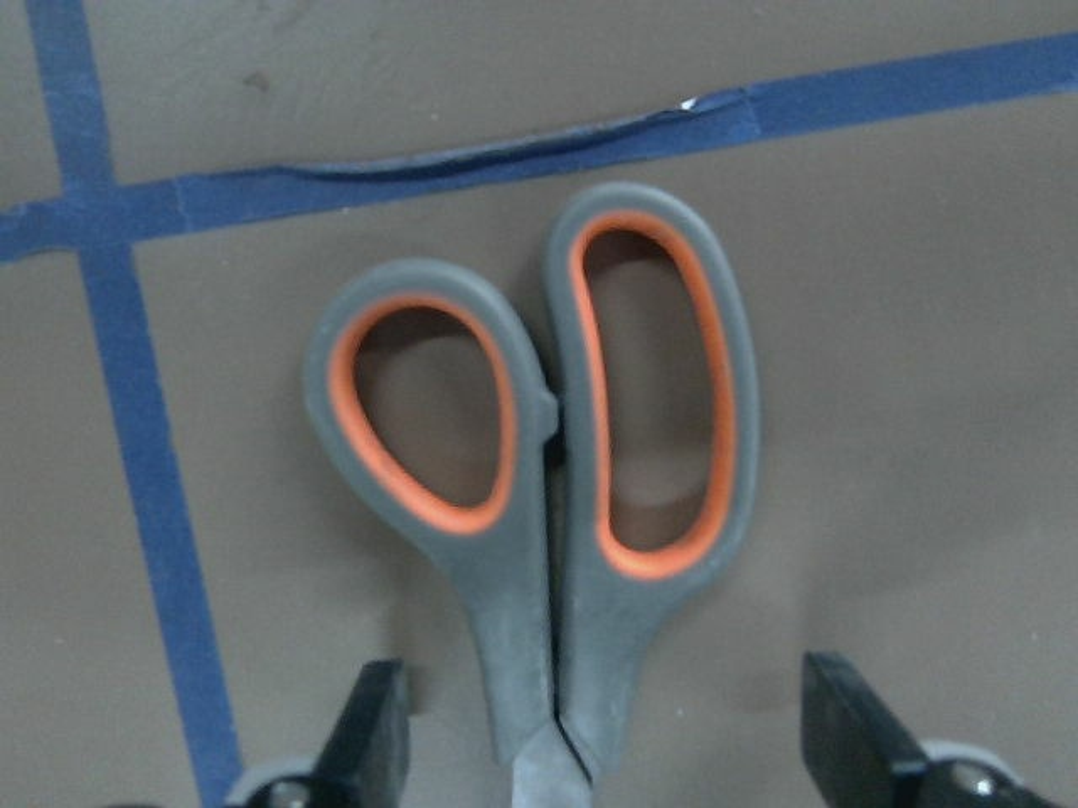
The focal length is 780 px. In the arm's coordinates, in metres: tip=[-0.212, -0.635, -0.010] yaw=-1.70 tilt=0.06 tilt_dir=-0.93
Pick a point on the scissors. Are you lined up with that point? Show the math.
Scissors: at (590, 598)
Spot straight below the gripper: (600, 688)
Error right in the image: about -0.004 m
Error up in the image: about 0.024 m
Image right, in the arm's axes = (cos(yaw), sin(yaw)) = (cos(-1.70), sin(-1.70)) = (-0.129, -0.992)
Image up, in the arm's axes = (-sin(yaw), cos(yaw)) = (0.992, -0.129)
Move = error right * image right + error up * image up = -0.004 * (-0.129, -0.992) + 0.024 * (0.992, -0.129) = (0.024, 0.001) m
Target = tip + move = (-0.212, -0.635) + (0.024, 0.001) = (-0.188, -0.634) m
Length of the move = sqrt(0.024^2 + 0.001^2) = 0.024 m
Lined up (within 0.02 m)? 0.024 >= 0.02, so no
